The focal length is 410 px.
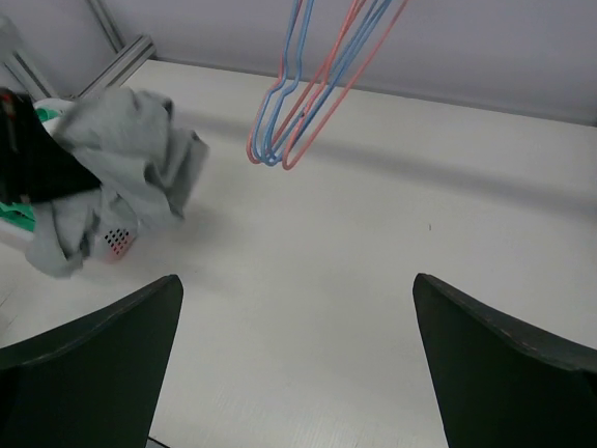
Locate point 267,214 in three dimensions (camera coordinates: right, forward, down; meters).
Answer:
(-0.051, 0.676, -0.016)

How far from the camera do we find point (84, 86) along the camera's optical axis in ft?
3.23

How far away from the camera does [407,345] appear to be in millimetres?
519

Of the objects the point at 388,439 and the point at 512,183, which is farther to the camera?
the point at 512,183

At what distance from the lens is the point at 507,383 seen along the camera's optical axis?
8.3cm

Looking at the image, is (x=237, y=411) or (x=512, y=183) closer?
(x=237, y=411)

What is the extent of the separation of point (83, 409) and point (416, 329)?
501mm

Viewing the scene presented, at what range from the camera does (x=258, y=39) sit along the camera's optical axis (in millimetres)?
872

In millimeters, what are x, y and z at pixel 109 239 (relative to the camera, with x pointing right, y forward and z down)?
(-283, 603, 23)

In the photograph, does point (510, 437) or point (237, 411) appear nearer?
point (510, 437)

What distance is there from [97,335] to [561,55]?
79.5cm

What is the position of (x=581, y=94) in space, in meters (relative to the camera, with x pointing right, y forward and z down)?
(0.485, 0.691, -0.221)

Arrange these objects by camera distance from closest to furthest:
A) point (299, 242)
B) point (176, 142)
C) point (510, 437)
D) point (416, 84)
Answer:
point (510, 437)
point (176, 142)
point (299, 242)
point (416, 84)

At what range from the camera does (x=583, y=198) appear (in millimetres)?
612

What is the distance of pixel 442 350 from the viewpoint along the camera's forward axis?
121mm

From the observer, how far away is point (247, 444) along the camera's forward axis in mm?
477

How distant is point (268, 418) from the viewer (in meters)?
0.49

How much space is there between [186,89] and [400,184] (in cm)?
53.7

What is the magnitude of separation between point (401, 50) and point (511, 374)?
779 millimetres

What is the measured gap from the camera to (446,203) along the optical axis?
2.103 feet

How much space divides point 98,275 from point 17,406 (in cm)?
65.1

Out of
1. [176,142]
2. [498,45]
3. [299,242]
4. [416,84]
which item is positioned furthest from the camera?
[416,84]

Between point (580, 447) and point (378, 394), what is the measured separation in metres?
0.47
